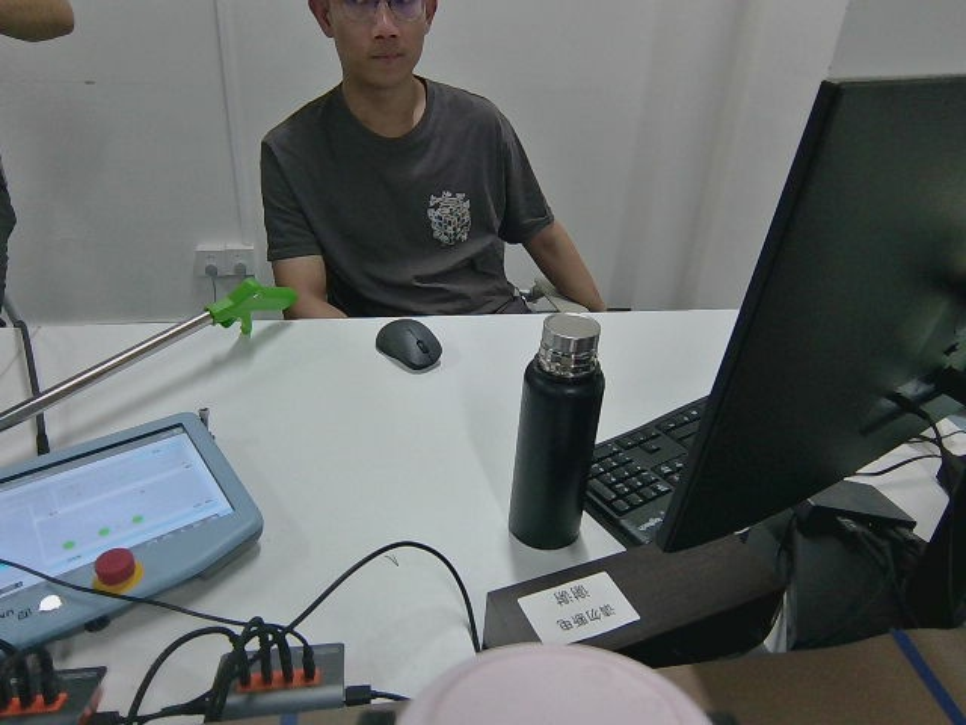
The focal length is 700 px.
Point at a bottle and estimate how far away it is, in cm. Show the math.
Position in the image: (562, 399)
Endpoints: (519, 426), (596, 436)
Size in pixels = √((596 - 519)² + (436 - 426)²) = 78 px
True size ≈ 6.7 cm
Depth = focal length × true size / size in pixels = 700 × 6.7 / 78 = 60.1 cm
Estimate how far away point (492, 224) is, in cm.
130.8
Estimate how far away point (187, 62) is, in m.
1.894
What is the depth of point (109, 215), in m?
2.075
